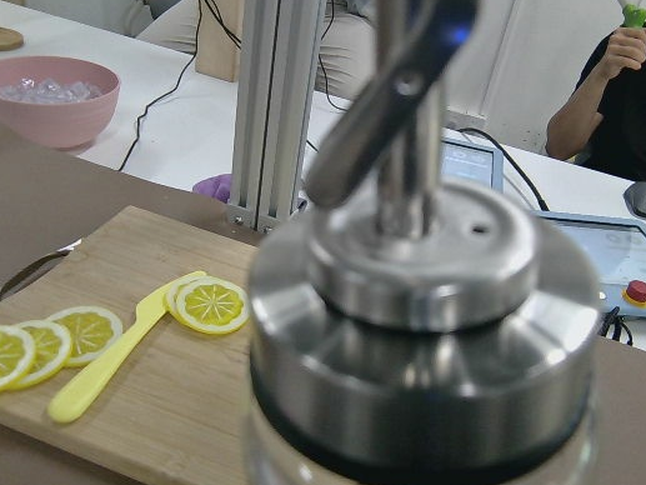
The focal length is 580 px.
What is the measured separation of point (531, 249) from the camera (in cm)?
17.1

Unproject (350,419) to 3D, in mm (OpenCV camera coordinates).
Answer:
(8, 48, 159)

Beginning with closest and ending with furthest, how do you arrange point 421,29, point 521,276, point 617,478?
point 421,29, point 521,276, point 617,478

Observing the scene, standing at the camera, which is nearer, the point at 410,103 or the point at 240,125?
the point at 410,103

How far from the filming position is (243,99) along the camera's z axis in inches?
20.56

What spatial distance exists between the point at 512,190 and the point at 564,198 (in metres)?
0.102

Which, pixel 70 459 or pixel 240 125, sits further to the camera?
pixel 240 125

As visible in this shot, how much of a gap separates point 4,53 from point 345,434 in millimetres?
1280

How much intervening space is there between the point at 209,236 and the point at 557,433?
1.388 ft

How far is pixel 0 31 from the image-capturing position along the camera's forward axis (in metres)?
1.237

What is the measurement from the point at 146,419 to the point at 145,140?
2.198 feet

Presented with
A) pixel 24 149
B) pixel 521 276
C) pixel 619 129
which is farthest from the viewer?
pixel 619 129

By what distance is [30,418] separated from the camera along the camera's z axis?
1.204 ft

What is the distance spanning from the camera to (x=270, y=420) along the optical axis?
0.593 feet

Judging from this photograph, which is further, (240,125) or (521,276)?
(240,125)

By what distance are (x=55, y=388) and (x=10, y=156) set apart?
35.9cm

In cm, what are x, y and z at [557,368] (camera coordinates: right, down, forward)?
(6.6, 3.5, 16.0)

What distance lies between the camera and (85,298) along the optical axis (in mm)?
459

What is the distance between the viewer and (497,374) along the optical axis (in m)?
0.155

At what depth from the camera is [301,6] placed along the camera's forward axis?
46.5cm

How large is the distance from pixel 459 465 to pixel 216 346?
30.1cm

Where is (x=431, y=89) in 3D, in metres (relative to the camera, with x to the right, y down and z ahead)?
(0.027, -0.038, 0.142)

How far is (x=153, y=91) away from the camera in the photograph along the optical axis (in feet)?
3.722
